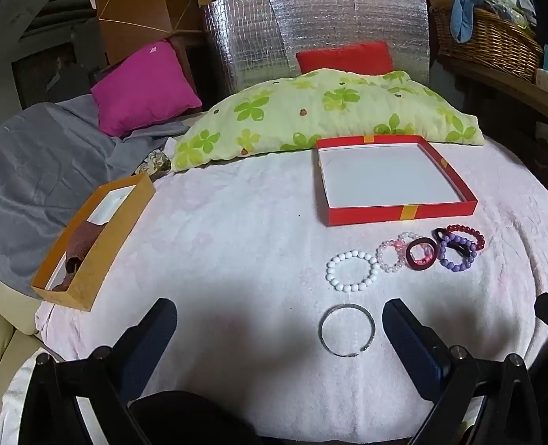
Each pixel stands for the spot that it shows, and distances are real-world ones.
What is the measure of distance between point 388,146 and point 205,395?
0.595 meters

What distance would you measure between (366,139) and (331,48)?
0.661 m

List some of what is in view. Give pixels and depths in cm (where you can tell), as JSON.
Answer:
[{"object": "dark red bead bracelet", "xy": [470, 235]}, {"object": "purple bead bracelet", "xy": [458, 255]}, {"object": "white towel", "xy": [239, 276], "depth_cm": 32.2}, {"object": "silver bangle", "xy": [347, 330]}, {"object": "dark red hair tie", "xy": [420, 257]}, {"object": "white bead bracelet", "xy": [351, 270]}]

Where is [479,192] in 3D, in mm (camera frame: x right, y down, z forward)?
(411, -65, 354)

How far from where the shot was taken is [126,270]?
37.5 centimetres

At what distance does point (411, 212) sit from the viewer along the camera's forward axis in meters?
0.325

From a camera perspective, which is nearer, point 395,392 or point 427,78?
point 395,392

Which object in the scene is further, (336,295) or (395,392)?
(336,295)

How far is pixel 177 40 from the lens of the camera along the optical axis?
72.7 cm

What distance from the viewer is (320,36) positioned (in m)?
0.830

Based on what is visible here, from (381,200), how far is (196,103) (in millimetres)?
726

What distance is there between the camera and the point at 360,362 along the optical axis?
0.697 ft

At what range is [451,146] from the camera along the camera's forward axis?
50.4 cm

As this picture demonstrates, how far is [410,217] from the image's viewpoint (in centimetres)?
33.3

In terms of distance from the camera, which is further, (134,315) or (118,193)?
(118,193)

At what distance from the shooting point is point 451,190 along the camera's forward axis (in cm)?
36.4

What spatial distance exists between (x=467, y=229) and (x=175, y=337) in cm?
45.3

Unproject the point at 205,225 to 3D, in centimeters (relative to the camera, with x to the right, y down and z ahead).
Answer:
(-12.2, 0.4, 42.0)
